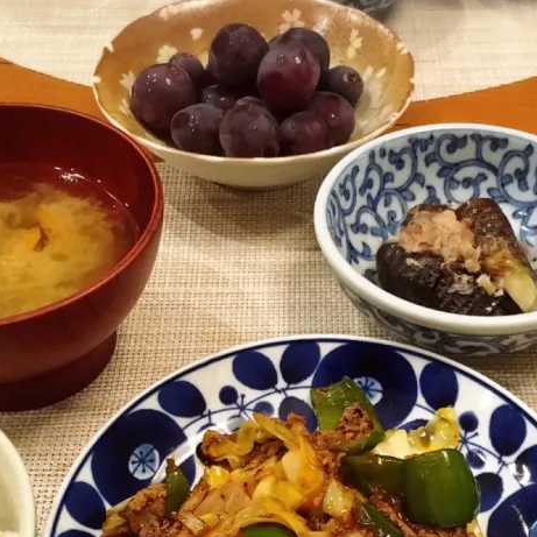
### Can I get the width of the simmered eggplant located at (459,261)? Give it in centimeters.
Around 5.8 cm.

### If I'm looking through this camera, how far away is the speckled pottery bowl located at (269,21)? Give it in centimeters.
Around 51.8 cm.

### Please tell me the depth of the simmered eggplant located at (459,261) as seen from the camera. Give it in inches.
Around 16.5 in.

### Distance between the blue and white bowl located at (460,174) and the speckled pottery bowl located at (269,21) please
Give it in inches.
Around 4.9 in.

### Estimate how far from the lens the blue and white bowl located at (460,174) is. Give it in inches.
Around 18.3 in.

